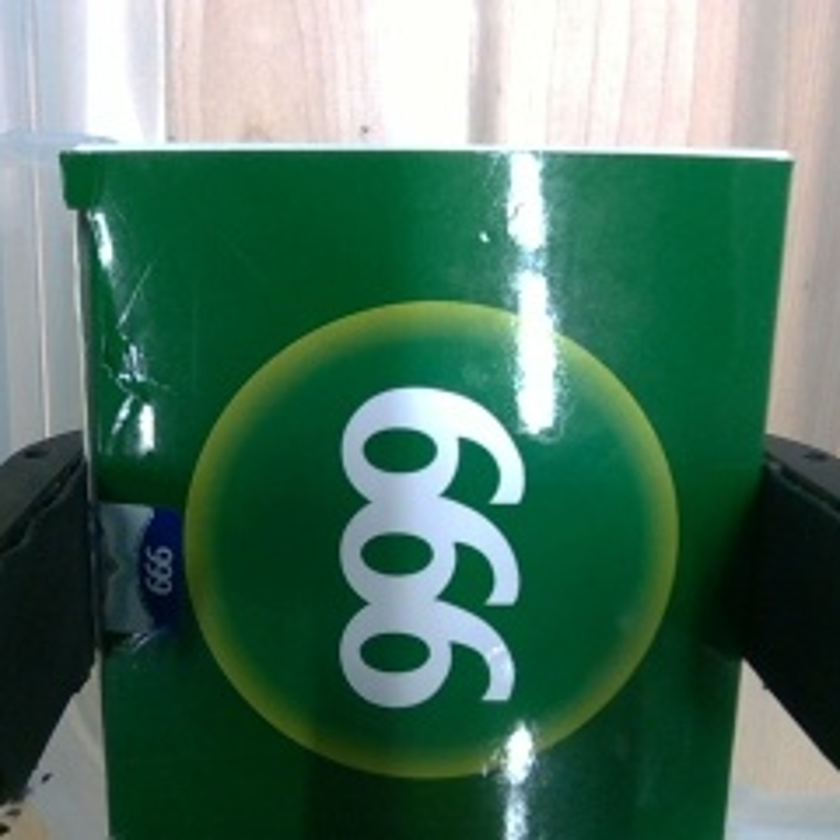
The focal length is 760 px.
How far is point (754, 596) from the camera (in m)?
0.085
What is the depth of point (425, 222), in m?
0.075
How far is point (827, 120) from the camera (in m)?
0.188
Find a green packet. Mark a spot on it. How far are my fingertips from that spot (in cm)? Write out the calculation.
Where the fingertips would meet: at (402, 463), depth ≈ 11.2 cm
Green packet: at (428, 344), depth ≈ 7.7 cm
Ahead = object depth − fingertip depth = 7.7 − 11.2 = -3.5 cm
Right of the fingertips ≈ 0.0 cm
Down from the fingertips ≈ -1.4 cm
Total distance = √(ahead² + right² + down²) = √((-3.5)² + 0.0² + (-1.4)²) = 3.8 cm
